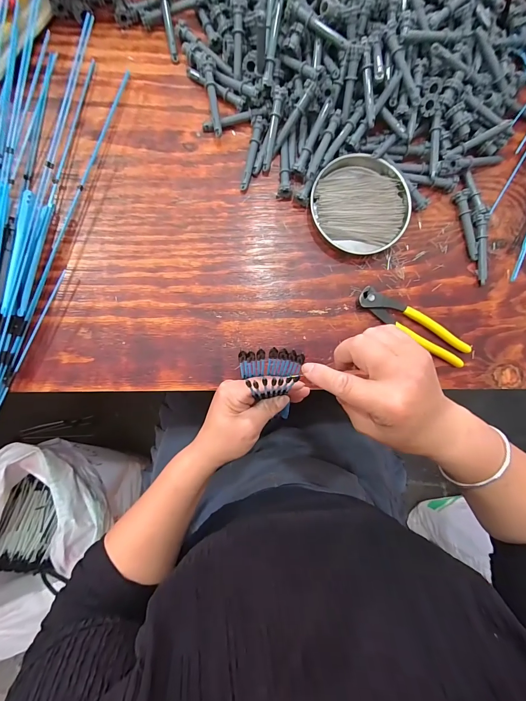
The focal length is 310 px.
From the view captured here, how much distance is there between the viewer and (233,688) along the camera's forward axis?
0.174m

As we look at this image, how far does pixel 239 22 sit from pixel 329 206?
0.836 ft

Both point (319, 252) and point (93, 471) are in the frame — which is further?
point (93, 471)

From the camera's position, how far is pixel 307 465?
50.1cm

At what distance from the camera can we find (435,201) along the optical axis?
0.449 meters

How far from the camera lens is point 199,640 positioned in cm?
19.9

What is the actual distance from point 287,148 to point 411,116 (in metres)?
0.165

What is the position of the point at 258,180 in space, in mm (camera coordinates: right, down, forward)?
(-6, -234, 432)

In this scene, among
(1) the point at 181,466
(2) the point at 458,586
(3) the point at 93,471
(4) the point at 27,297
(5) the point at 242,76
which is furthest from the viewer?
(3) the point at 93,471

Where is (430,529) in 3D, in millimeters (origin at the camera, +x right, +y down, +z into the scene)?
(561, 597, 1050)

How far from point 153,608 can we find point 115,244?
0.390 metres

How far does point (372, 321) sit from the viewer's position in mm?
428

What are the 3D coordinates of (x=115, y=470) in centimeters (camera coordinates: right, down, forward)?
(-40.1, 32.6, 85.2)

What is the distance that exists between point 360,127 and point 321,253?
0.168 m

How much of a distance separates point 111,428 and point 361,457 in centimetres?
88.6

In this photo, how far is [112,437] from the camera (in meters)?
1.083

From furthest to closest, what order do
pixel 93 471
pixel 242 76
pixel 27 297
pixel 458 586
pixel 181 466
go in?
1. pixel 93 471
2. pixel 242 76
3. pixel 27 297
4. pixel 181 466
5. pixel 458 586

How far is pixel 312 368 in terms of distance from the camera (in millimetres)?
255

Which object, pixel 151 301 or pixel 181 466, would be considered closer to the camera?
pixel 181 466

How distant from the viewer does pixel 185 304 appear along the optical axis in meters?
0.412

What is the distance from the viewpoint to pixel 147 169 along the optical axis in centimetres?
42.1

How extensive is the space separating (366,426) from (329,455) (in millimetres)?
311

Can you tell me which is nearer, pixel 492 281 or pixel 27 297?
pixel 27 297
